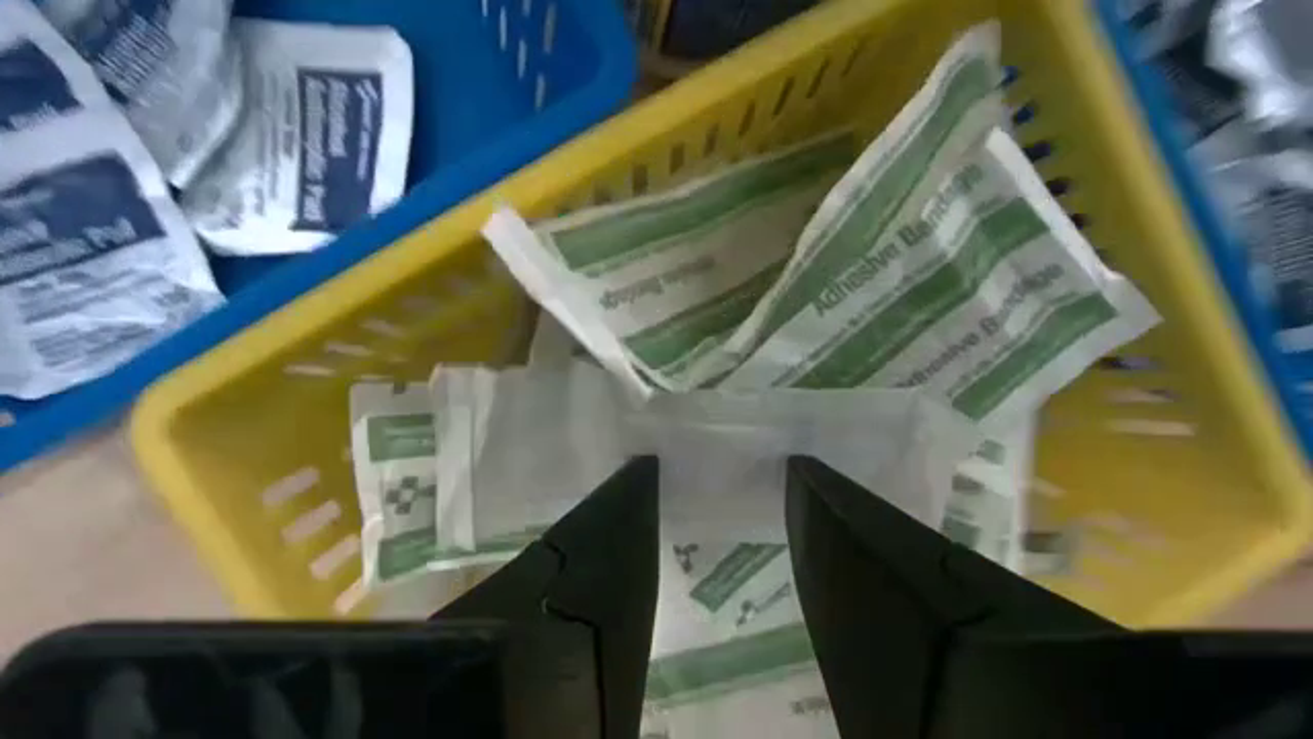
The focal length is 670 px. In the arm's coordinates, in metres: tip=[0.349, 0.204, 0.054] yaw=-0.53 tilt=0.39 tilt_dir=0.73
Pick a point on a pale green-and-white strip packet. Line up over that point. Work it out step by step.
Pale green-and-white strip packet: pixel (717, 444)
Going straight down, the gripper lands at: (722, 490)
Error right in the image ≈ -0.001 m
Error up in the image ≈ 0.008 m
Image right, in the arm's axes = (cos(yaw), sin(yaw)) = (cos(-0.53), sin(-0.53)) = (0.863, -0.506)
Image up, in the arm's axes = (-sin(yaw), cos(yaw)) = (0.506, 0.863)
Move = error right × image right + error up × image up = -0.001 × (0.863, -0.506) + 0.008 × (0.506, 0.863) = (0.003, 0.007) m
Goal = tip + move = (0.349, 0.204) + (0.003, 0.007) = (0.352, 0.211) m
Length of the move = √(0.003² + 0.007²) = 0.008 m
Already lined up (within 0.02 m)? 0.008 < 0.02, so yes
